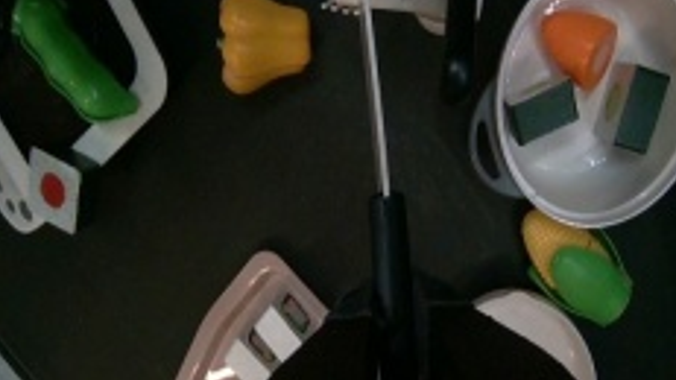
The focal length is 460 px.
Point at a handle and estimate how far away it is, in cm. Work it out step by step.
Position in the image: (481, 121)
Endpoints: (468, 149), (499, 141)
Size in the image = sqrt((499 - 468)^2 + (149 - 141)^2) = 32 px
Real size: about 1.9 cm
Distance from the camera = focal length * real size / size in the image = 460 * 1.9 / 32 = 27.3 cm
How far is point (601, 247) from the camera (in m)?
0.31
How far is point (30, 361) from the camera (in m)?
0.42
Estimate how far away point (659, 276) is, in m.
0.33
